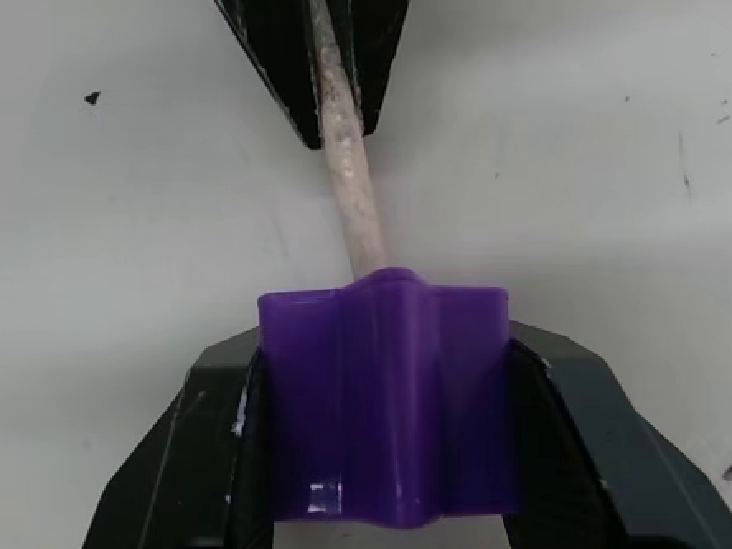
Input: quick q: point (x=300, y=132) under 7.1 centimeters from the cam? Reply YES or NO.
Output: NO
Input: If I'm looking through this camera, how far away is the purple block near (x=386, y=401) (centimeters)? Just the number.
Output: 7.5
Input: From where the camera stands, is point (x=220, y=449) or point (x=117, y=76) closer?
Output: point (x=220, y=449)
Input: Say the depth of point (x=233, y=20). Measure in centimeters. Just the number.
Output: 8.3
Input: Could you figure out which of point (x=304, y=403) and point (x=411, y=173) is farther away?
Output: point (x=411, y=173)
